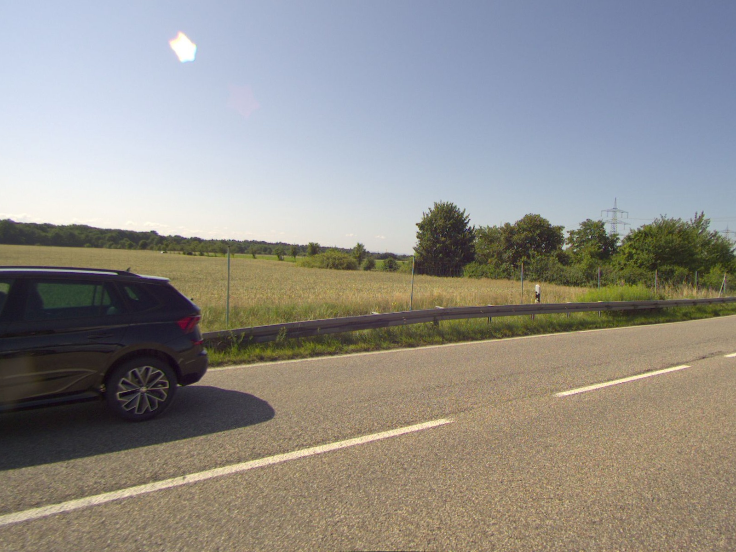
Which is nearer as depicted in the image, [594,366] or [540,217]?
[594,366]

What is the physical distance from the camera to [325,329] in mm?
9330

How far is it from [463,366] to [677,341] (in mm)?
6841

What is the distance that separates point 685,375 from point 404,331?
543 cm

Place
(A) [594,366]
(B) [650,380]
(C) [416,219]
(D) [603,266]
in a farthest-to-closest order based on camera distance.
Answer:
(C) [416,219] → (D) [603,266] → (A) [594,366] → (B) [650,380]

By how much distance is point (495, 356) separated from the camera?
28.6ft

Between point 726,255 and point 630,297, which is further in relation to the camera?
point 726,255

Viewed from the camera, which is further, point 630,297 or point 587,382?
point 630,297

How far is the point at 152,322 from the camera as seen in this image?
5389 millimetres

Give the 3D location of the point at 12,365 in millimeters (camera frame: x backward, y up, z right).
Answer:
(-4327, -788, -3250)

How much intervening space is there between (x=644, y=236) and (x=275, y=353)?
4448cm

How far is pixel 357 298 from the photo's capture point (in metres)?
17.9

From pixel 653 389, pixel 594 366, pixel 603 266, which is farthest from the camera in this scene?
pixel 603 266

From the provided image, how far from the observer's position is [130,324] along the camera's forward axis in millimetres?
5147

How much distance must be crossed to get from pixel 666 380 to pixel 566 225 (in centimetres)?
5897

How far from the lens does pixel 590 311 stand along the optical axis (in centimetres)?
1589

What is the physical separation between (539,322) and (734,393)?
22.7 ft

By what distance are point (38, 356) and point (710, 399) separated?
25.3 feet

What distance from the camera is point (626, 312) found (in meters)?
16.4

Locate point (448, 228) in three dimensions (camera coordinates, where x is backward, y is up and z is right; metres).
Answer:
(-57.94, 5.84, 10.42)

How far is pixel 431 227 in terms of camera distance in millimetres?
57730

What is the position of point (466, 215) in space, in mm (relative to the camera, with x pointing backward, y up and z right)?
(-60287, 7737, 13244)

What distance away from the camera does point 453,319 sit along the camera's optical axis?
12087mm
